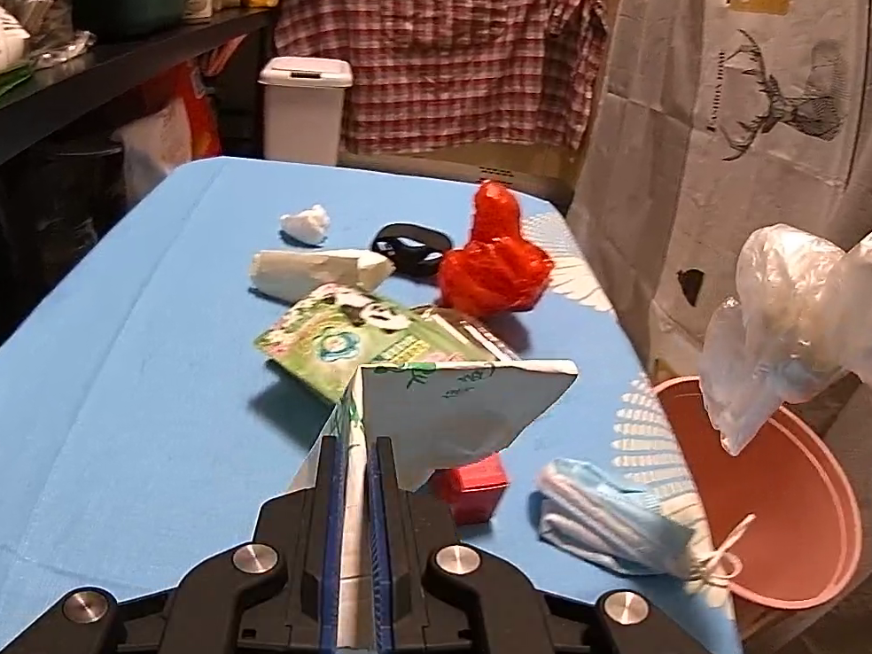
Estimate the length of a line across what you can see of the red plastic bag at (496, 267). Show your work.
Actual span ≈ 7.7 cm
Endpoints: (472, 317), (520, 221)
Span in pixels = √((520 - 472)² + (317 - 221)²) = 107 px
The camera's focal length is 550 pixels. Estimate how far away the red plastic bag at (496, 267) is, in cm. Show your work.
Depth = focal length × actual span / span in pixels = 550 × 7.7 / 107 = 39.6 cm
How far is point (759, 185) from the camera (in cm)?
55.0
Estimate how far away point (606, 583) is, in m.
0.23
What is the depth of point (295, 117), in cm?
111.3
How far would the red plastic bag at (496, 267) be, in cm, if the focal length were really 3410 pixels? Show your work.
Depth = focal length × actual span / span in pixels = 3410 × 7.7 / 107 = 245.4 cm
